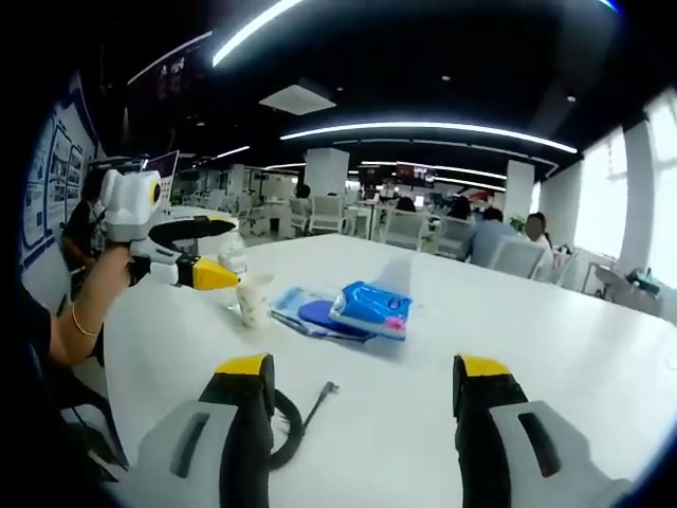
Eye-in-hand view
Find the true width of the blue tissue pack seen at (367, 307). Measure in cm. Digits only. 7
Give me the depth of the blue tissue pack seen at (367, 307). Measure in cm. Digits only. 34
